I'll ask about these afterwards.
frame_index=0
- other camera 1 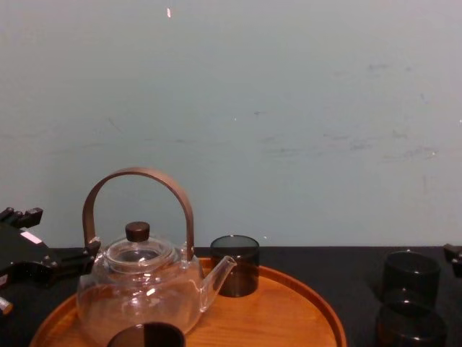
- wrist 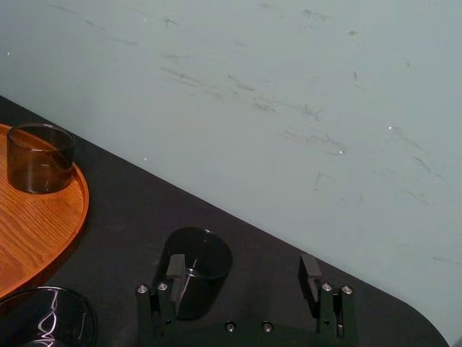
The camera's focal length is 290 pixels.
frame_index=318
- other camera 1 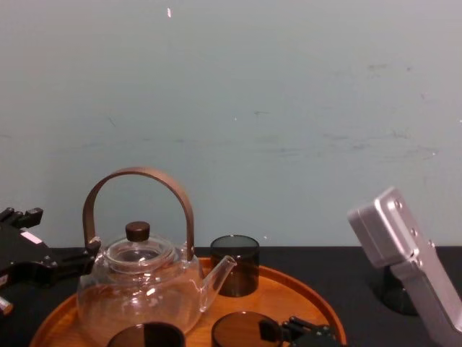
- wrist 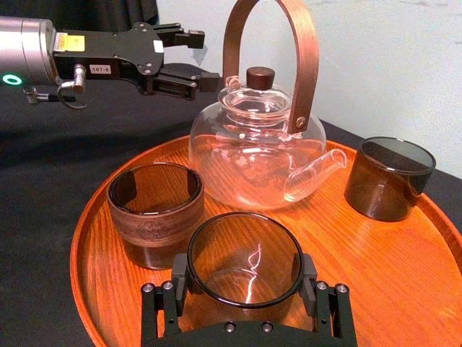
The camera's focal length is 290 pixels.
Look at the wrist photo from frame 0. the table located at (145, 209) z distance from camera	37.9 cm.
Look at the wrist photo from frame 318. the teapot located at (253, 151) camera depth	24.8 cm.
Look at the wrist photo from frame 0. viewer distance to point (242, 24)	36.5 cm.
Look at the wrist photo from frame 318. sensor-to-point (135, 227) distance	19.1 cm.
